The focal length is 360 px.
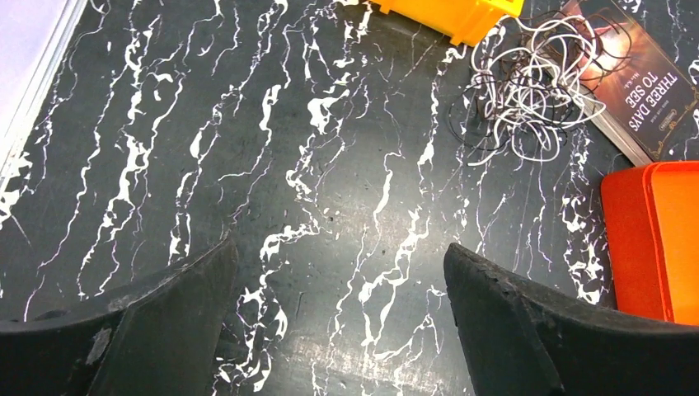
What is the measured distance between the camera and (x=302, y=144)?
373 mm

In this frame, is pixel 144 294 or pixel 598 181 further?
pixel 598 181

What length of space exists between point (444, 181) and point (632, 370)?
0.347 metres

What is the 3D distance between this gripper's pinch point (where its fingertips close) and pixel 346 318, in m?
0.230

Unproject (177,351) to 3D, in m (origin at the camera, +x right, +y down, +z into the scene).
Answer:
(-0.045, 0.041, 0.097)

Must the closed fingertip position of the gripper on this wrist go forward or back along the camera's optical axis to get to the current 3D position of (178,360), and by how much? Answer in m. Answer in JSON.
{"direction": "back", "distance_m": 0.053}

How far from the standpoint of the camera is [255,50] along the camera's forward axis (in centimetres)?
37.8

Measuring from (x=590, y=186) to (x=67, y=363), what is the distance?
1.629 feet

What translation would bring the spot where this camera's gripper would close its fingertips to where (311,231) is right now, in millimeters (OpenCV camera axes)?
(-29, 13, 213)

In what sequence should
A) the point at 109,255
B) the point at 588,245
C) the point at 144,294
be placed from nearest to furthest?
the point at 144,294
the point at 109,255
the point at 588,245

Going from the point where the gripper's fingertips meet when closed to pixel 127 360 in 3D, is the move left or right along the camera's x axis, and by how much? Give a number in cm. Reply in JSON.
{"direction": "left", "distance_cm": 4.3}

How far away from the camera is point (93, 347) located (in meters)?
0.064

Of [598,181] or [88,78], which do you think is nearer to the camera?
[88,78]

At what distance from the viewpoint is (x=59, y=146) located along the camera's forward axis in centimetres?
33.7

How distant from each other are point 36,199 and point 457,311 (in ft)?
1.263

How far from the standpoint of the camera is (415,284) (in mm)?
371

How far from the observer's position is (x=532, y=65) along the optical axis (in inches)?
16.40

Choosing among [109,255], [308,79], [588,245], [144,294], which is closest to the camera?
[144,294]

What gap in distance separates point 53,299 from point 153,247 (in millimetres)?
95

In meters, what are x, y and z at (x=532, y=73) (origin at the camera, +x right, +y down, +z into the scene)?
(0.229, -0.154, 0.426)

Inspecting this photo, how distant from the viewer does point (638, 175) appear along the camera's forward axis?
0.375m

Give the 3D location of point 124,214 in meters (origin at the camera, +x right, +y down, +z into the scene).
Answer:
(-0.209, 0.013, 0.338)

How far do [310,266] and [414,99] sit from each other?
0.215 metres

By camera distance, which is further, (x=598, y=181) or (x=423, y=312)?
(x=598, y=181)

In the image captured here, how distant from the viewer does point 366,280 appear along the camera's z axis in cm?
36.4

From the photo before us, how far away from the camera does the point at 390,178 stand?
38.2 centimetres

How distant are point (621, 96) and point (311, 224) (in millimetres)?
403
